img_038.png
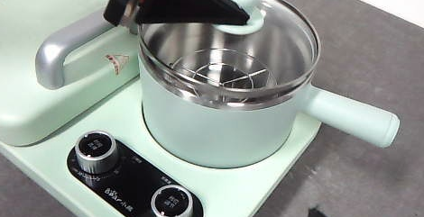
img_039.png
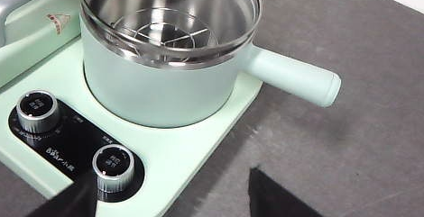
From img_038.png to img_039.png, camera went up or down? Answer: down
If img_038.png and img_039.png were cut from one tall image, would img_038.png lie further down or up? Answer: up
